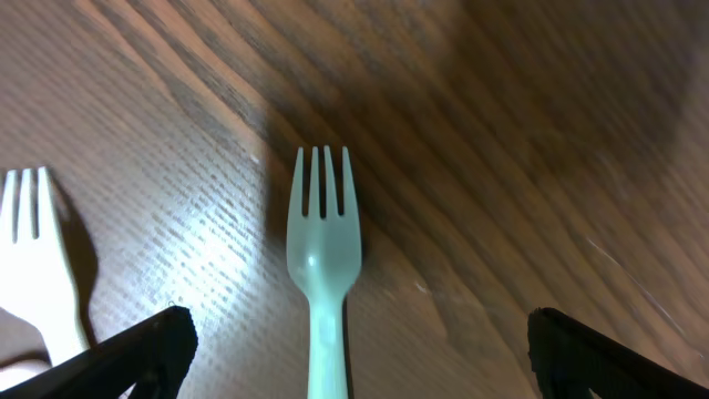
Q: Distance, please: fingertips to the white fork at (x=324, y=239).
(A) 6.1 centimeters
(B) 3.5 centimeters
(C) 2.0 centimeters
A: (B) 3.5 centimeters
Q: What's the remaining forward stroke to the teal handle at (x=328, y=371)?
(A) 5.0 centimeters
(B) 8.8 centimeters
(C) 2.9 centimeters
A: (C) 2.9 centimeters
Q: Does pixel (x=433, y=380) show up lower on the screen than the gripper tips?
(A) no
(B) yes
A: (B) yes
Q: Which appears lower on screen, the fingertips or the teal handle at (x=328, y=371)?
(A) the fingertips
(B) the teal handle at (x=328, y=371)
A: (B) the teal handle at (x=328, y=371)
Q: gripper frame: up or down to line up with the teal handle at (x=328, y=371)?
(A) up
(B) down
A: (B) down
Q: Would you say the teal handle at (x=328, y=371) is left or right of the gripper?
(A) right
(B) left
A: (B) left
